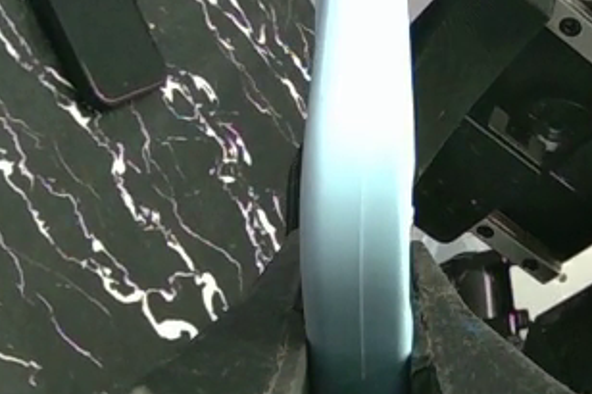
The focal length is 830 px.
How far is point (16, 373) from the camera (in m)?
0.404
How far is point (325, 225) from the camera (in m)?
0.092
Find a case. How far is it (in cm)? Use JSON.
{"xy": [360, 116], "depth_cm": 9.7}
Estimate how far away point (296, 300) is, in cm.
10.3
